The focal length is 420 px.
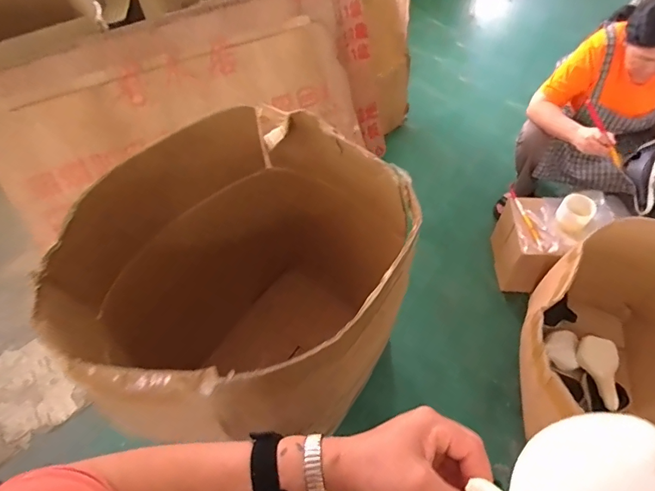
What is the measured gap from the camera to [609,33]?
1324 mm

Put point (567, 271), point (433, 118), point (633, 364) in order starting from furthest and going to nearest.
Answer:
point (433, 118), point (633, 364), point (567, 271)

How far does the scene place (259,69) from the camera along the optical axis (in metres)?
1.494

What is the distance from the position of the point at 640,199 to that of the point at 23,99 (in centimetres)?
191.5

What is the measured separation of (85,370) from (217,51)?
3.819 feet

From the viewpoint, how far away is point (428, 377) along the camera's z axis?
1.402m

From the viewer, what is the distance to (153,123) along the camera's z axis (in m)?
1.402

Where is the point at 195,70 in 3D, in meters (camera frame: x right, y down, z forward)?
(-0.428, -0.567, 1.379)

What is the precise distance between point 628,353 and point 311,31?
154.0 cm

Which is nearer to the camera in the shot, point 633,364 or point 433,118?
point 633,364

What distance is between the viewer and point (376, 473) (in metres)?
0.312

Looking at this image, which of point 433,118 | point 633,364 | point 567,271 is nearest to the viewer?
point 567,271

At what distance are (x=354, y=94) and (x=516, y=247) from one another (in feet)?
3.027

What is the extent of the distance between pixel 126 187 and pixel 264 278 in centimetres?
65.4

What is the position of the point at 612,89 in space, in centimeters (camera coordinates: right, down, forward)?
(95.3, -52.0, 140.9)

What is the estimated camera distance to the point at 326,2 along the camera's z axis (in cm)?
152.1

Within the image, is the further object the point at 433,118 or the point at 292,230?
the point at 433,118

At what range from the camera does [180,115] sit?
1.427 m

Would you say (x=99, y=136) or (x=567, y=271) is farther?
(x=99, y=136)

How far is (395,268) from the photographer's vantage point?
0.711 metres

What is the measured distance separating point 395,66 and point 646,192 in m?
1.112

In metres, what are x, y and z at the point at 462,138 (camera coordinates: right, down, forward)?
(0.640, -0.509, 2.009)

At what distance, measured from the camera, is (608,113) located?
146.6 centimetres
